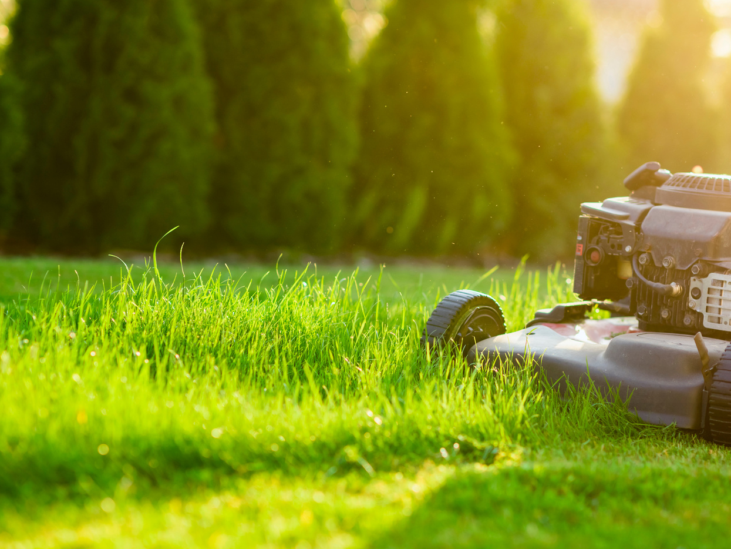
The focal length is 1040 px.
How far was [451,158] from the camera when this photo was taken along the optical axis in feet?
32.2

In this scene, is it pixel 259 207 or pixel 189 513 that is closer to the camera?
pixel 189 513

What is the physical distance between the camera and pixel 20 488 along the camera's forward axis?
2.70 metres

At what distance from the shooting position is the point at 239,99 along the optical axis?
8.99 metres

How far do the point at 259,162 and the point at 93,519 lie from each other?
21.7 ft

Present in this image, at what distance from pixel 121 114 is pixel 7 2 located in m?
2.90

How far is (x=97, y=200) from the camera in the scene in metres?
8.24

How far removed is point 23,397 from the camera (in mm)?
3169

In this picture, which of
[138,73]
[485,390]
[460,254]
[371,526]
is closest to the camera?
[371,526]

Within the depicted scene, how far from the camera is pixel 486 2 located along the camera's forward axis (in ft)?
32.7

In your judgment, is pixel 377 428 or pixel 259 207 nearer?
pixel 377 428

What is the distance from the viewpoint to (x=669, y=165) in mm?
11711

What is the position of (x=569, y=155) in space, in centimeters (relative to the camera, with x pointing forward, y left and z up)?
(1047, -206, 120)

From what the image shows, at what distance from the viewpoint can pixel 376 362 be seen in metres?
4.11

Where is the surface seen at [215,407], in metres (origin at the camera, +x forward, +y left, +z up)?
(3.33, 0.47, -0.42)

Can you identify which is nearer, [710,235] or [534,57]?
[710,235]

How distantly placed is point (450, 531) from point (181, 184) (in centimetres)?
621

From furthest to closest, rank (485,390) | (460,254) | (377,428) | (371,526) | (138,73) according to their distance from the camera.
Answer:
1. (460,254)
2. (138,73)
3. (485,390)
4. (377,428)
5. (371,526)

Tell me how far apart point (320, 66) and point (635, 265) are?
547 centimetres

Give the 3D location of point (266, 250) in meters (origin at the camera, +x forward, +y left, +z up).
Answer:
(9.15, 0.86, 0.21)

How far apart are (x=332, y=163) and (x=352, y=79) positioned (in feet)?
2.62

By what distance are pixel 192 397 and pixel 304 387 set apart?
467 millimetres

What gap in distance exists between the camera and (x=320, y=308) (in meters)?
4.71
